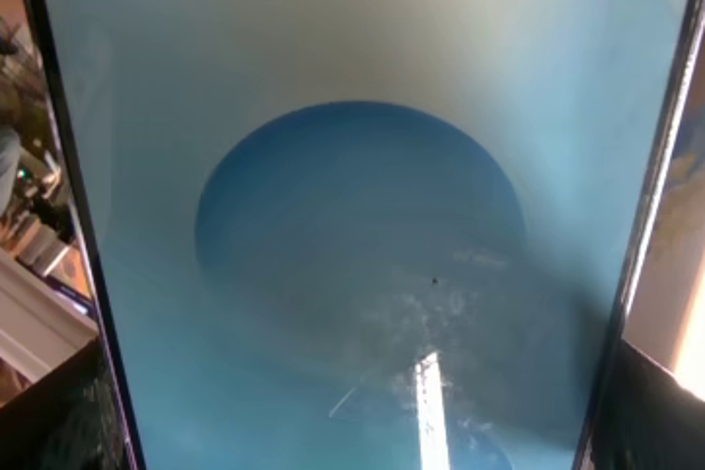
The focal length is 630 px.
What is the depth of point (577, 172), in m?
0.073
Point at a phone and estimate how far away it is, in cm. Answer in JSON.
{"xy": [367, 30], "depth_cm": 6.7}
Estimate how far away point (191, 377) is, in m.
0.085
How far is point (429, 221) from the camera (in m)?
0.076
